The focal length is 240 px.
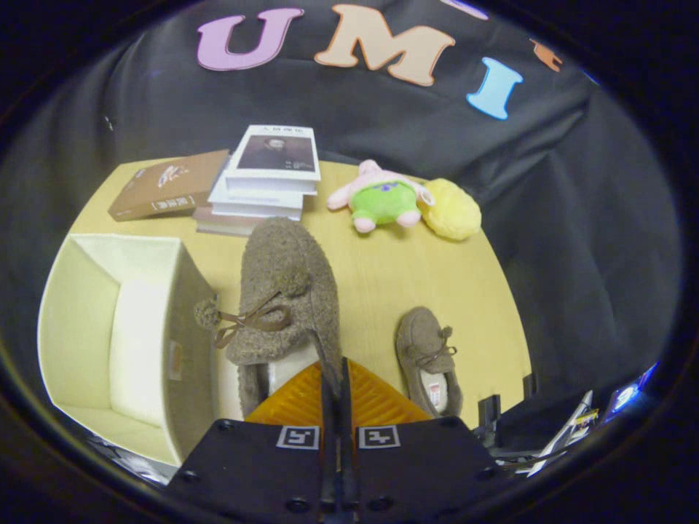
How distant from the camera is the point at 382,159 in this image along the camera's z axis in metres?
0.742

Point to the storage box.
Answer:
[115,343]

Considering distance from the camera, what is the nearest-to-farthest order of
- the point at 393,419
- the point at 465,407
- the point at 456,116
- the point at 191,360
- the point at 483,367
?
the point at 393,419 < the point at 191,360 < the point at 465,407 < the point at 483,367 < the point at 456,116

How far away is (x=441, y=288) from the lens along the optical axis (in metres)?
0.459

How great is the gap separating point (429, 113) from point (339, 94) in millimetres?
287

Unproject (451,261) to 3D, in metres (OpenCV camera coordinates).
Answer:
(0.236, -0.003, 0.517)

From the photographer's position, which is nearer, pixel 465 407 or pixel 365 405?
pixel 365 405

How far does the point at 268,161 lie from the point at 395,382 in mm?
487

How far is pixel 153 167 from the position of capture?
394 millimetres

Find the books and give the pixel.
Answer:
(268, 175)

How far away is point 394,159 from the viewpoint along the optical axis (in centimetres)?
74.1

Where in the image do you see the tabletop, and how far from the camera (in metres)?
[392, 276], 0.443 metres

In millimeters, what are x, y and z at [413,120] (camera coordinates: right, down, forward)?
(209, -516, 611)

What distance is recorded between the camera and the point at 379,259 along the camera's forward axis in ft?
1.514

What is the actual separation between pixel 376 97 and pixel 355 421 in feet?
2.610

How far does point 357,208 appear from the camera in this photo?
0.461m

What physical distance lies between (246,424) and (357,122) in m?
0.802

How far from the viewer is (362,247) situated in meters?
0.470

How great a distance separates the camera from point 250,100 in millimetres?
507
